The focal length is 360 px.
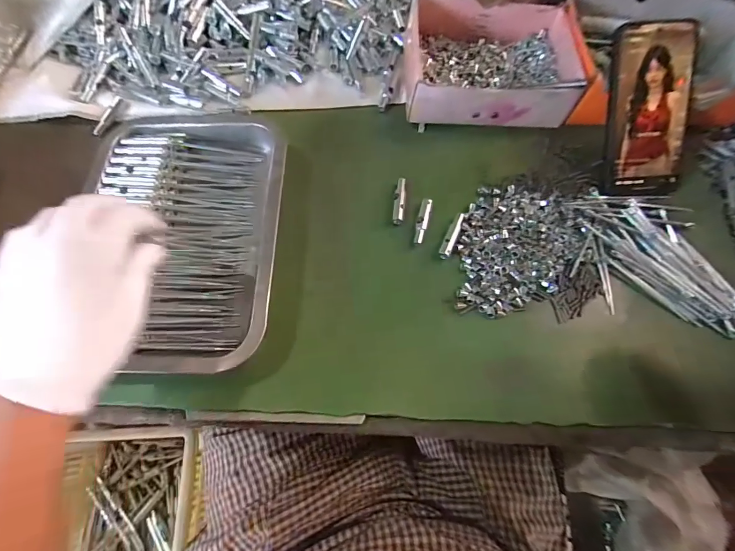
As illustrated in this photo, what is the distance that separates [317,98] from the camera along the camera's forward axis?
0.43 m

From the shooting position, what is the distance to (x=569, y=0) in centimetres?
40.6

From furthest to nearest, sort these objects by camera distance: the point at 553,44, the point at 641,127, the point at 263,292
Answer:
the point at 553,44
the point at 641,127
the point at 263,292

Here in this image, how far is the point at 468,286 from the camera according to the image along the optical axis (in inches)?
13.55

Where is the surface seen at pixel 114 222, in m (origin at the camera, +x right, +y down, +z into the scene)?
(-0.166, -0.035, 0.235)

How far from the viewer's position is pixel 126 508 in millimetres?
730

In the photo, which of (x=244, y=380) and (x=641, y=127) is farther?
(x=641, y=127)

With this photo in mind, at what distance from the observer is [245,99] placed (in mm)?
422

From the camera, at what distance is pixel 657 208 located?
0.37 m

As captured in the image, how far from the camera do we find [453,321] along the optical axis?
0.34 metres

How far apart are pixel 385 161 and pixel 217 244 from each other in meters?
0.20

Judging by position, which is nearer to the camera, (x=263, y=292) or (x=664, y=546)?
(x=263, y=292)

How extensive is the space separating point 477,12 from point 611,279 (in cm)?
31.8

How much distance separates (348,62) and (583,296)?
0.37 m

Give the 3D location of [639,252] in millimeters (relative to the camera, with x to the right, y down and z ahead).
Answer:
(262, -22, 357)

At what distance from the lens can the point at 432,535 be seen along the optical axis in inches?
13.68

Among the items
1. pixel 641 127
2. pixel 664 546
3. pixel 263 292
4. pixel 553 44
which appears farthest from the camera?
pixel 664 546

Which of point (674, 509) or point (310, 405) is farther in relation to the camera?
point (674, 509)

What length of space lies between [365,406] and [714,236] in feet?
1.26

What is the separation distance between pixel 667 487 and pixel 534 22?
672 mm

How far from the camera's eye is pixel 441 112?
393 mm

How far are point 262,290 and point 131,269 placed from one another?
0.314 ft

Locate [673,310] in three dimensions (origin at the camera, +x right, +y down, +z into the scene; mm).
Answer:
(281, 32, 341)
